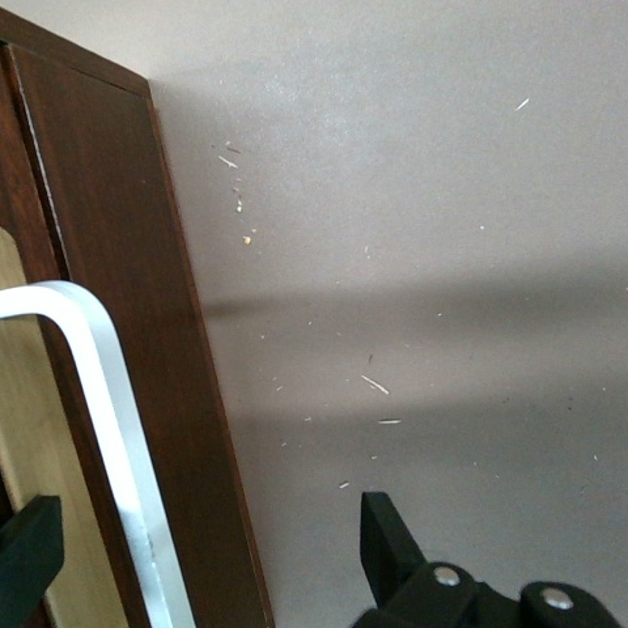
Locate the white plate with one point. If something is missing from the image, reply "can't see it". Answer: can't see it
Where in the image can you see the white handle? If something is missing from the image, reply "can't see it". Answer: 115,445
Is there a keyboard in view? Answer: no
